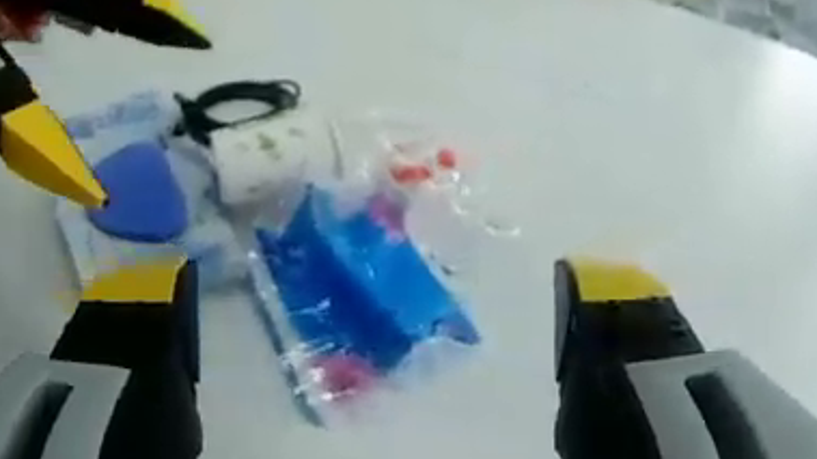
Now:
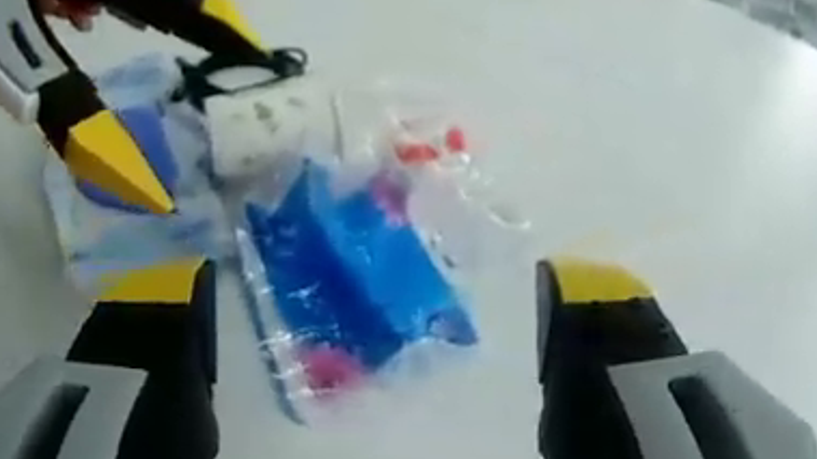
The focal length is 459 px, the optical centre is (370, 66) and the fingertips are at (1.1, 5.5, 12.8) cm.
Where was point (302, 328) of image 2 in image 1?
[317, 339]
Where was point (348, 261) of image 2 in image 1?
[354, 275]
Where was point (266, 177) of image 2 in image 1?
[271, 203]
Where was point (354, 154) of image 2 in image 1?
[352, 177]
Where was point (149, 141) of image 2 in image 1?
[156, 172]
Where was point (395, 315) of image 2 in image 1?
[403, 319]
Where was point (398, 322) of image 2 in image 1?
[406, 325]
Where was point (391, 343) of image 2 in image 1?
[400, 346]
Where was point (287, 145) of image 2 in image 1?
[290, 172]
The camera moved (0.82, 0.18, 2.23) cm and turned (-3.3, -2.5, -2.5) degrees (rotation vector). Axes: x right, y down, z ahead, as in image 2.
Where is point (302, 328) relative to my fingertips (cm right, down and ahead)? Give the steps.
Match in image 1: (317, 339)
Lens distortion: too large to triangulate
Depth ≈ 20.3 cm
Right of the camera ≈ -3.4 cm
Down from the camera ≈ 13.3 cm
From the fingertips = (right, down, depth) - fingertips = (-3.4, 13.3, 20.3) - (1.1, 5.5, 12.8) = (-4.5, 7.8, 7.5) cm
Between the fingers? no
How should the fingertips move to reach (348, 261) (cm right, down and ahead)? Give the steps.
Match in image 1: (354, 275)
Lens distortion: small
Without the rotation = (354, 275) rotated by (3.3, 2.5, 2.5) degrees = (366, 243)
Disparity in x = 366 - 348 = 18 px
Pixels from centre = 366 - 370 = -4 px
Depth = (focal length · move right - pixels from centre · move ahead) / disparity = (459 · 0.82 - (-4) · 2.23) / 18 = (376.38 - (-8.92)) / 18 = 385.3 / 18 = 21.4 cm
Right of the camera ≈ -1.1 cm
Down from the camera ≈ 9.7 cm
From the fingertips = (right, down, depth) - fingertips = (-1.1, 9.7, 21.4) - (1.1, 5.5, 12.8) = (-2.2, 4.2, 8.6) cm
Between the fingers? no
